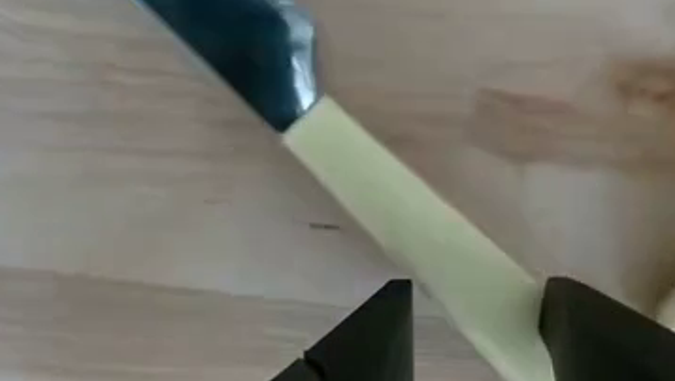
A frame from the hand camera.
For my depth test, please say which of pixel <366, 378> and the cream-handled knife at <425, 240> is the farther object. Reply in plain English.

Of pixel <366, 378> and the cream-handled knife at <425, 240>, the more distant from the viewpoint is the cream-handled knife at <425, 240>.

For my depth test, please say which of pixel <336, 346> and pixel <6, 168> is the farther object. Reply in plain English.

Of pixel <336, 346> and pixel <6, 168>, the more distant from the viewpoint is pixel <6, 168>.

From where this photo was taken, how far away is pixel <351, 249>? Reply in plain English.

In this image, the depth of pixel <351, 249> is roughly 10.8 cm.

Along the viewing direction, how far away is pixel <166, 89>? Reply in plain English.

By my estimate, pixel <166, 89> is 9.7 cm from the camera.

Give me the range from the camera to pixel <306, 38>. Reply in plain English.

Seen from the camera, pixel <306, 38> lies at a depth of 9.1 cm.

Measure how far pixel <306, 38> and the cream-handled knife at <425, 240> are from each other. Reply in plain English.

The distance of pixel <306, 38> from the cream-handled knife at <425, 240> is about 3.8 cm.

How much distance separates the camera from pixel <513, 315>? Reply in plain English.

The camera is separated from pixel <513, 315> by 10.7 cm.

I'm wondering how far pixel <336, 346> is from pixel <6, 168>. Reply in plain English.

A string stretched from pixel <6, 168> to pixel <336, 346> would measure 6.2 cm.

